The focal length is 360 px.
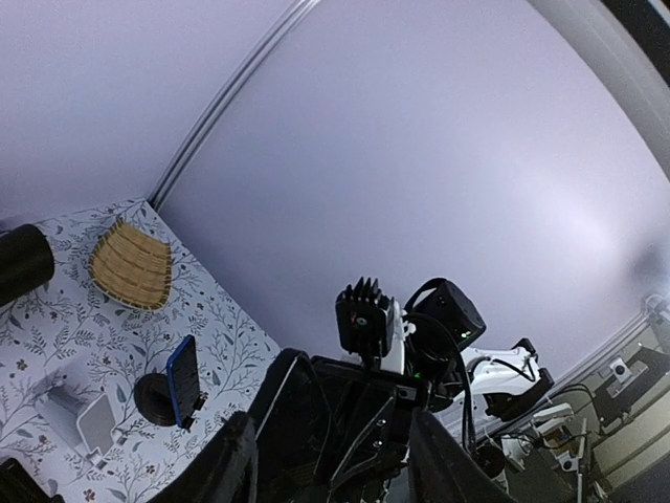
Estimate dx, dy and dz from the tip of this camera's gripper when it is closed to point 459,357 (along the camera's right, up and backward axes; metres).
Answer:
(0.122, -0.055, -0.223)

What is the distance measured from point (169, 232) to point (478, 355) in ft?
2.35

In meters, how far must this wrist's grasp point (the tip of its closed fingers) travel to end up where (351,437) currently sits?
0.13

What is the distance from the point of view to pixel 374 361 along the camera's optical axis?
0.26 meters

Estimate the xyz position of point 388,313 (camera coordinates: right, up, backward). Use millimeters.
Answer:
(36, -43, -222)

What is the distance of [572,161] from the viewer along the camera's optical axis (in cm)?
60.0

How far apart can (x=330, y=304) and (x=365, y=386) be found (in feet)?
1.86

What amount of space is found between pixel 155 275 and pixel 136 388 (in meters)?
0.25

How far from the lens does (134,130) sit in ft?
1.93

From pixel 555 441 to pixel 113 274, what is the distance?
112.9 cm

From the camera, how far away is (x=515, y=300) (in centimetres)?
69.8

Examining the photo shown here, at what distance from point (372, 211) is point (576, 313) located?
0.52m

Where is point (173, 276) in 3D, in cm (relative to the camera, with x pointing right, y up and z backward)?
(-34.1, -6.4, -71.6)

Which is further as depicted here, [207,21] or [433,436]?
[207,21]

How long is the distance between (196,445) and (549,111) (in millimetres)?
884

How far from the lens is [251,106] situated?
0.74m

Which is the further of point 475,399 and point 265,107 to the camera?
point 265,107

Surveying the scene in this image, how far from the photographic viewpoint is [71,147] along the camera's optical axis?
470 millimetres

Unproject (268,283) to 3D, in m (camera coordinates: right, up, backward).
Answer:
(-0.149, -0.087, -0.832)

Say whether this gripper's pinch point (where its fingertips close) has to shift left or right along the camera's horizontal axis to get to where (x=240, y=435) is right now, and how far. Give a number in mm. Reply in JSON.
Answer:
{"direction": "left", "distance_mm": 23}

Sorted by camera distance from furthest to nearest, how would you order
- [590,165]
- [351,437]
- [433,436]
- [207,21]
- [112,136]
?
[590,165] > [112,136] > [207,21] > [351,437] > [433,436]

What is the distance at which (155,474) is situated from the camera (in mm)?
397

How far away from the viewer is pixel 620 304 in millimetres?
632

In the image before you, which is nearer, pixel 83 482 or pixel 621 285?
pixel 83 482

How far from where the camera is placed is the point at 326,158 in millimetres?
728

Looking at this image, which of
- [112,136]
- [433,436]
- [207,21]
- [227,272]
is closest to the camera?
[433,436]

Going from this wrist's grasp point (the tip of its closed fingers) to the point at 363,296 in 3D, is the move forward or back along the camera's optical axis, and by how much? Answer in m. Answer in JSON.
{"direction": "forward", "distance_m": 0.129}
